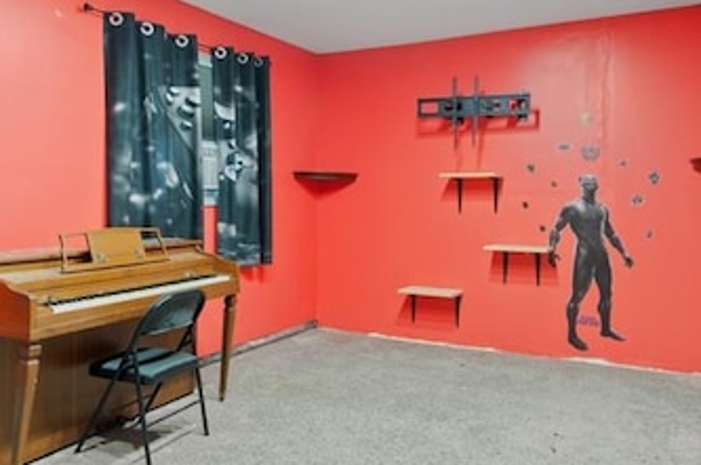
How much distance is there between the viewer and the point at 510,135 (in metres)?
4.92

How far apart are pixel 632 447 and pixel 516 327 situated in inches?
73.4

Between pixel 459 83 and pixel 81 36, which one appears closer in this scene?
pixel 81 36

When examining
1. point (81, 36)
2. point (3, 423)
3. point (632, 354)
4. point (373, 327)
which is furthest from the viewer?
point (373, 327)

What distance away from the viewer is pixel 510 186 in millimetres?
4920

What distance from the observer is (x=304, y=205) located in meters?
5.58

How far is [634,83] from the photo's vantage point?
4.50 meters

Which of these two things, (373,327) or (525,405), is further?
(373,327)

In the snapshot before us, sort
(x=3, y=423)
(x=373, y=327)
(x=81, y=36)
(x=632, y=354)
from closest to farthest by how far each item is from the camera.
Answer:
(x=3, y=423) → (x=81, y=36) → (x=632, y=354) → (x=373, y=327)

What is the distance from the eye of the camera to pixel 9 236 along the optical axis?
10.3ft

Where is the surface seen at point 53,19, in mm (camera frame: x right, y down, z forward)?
(-1610, -1151, 3363)

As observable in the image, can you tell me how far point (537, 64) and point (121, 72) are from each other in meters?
3.00

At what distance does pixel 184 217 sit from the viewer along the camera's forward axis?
4.14m

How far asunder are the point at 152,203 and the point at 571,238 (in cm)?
299

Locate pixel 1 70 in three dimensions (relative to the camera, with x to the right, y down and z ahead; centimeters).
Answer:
(-175, -81, 311)

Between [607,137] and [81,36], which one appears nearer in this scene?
[81,36]

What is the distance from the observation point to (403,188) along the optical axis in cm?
538

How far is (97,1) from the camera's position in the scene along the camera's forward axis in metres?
3.62

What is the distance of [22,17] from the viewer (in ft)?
10.5

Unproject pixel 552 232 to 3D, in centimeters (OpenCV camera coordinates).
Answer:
(151, 0, 478)

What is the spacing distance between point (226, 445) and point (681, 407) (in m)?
2.58

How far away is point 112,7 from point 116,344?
78.0 inches

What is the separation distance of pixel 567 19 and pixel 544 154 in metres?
0.98
